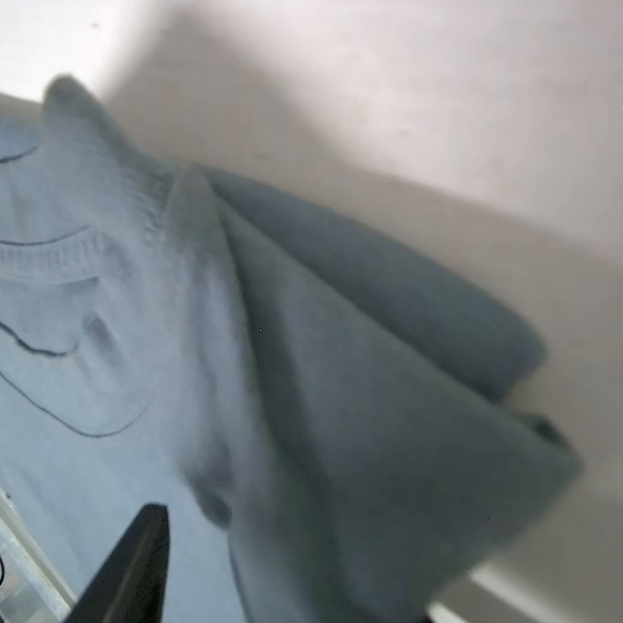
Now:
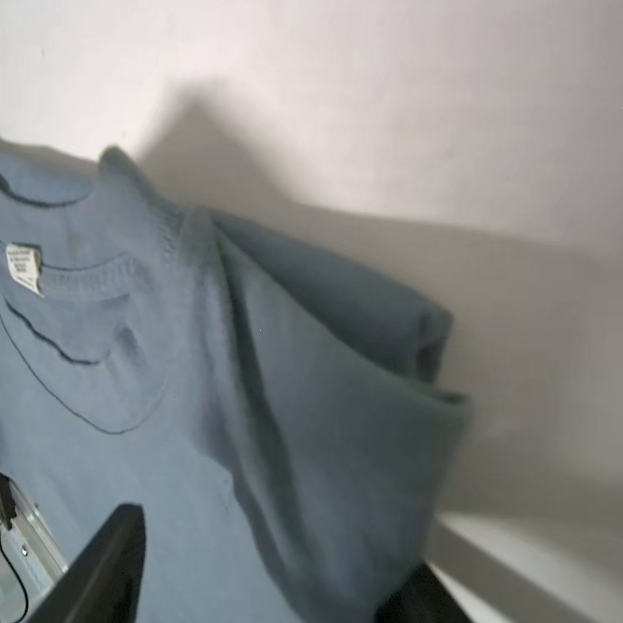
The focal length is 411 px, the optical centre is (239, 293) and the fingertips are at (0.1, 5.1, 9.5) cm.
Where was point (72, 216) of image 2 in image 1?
[18, 176]
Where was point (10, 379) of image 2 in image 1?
out of view
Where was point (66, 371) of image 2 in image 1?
[26, 362]
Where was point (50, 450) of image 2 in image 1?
[16, 444]
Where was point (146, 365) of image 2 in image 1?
[125, 365]
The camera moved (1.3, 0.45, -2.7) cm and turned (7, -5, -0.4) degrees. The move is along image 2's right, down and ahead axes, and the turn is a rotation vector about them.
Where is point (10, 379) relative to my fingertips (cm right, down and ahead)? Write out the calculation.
Same point in image 1: out of view, so can't triangulate
Estimated depth ~ 22.8 cm
Right of the camera ~ -12.8 cm
Down from the camera ~ 4.5 cm
Offset = (right, down, depth) - fingertips = (-12.8, 4.5, 22.8) - (0.1, 5.1, 9.5) = (-12.9, -0.6, 13.3) cm
Between the fingers? no
